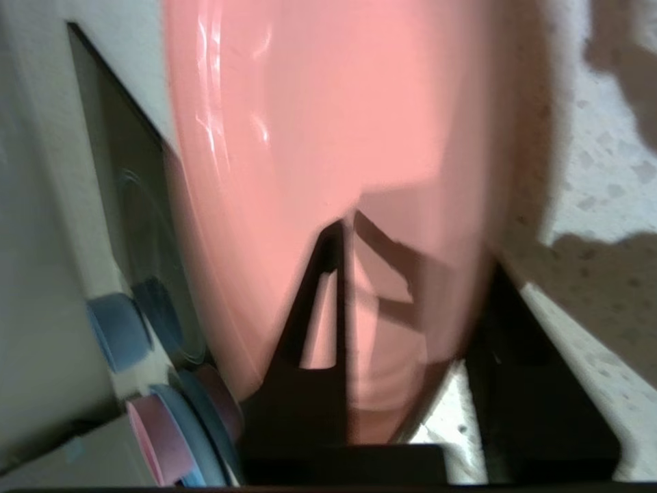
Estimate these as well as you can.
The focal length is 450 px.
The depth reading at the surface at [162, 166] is 14.0 inches.
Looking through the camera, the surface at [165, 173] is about 13.9 inches away.
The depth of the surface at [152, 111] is 13.7 inches.
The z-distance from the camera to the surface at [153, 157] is 14.5 inches.
